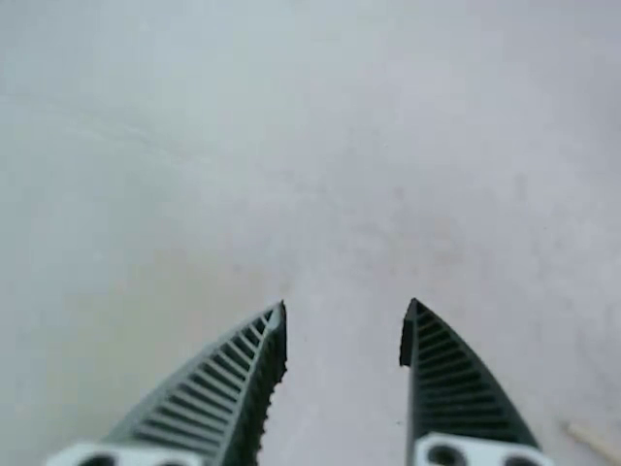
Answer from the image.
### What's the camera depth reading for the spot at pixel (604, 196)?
I'd say 21.4 cm.

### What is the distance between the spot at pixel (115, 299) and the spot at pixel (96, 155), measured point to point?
Estimated: 7.9 cm.

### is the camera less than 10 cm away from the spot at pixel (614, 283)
No

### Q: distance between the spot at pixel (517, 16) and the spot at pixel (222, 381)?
It's about 25.2 cm.

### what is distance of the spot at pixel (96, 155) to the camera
It's about 23.5 cm away.

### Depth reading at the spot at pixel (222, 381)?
10.2 cm, roughly.

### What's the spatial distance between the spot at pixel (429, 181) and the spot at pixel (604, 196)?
It's about 8.3 cm.

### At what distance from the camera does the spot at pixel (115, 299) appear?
Estimated at 21.2 cm.

